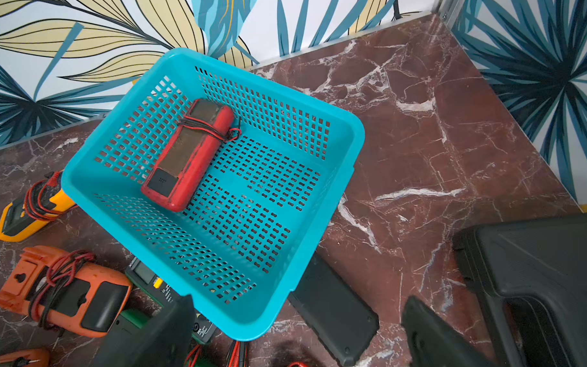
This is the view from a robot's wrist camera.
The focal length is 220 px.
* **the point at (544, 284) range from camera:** 21.9 centimetres
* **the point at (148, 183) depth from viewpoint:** 35.7 centimetres
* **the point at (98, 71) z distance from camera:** 43.3 centimetres
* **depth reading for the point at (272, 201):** 36.1 centimetres
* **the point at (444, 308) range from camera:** 27.8 centimetres
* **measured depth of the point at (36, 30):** 35.8 centimetres
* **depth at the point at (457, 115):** 36.6 centimetres
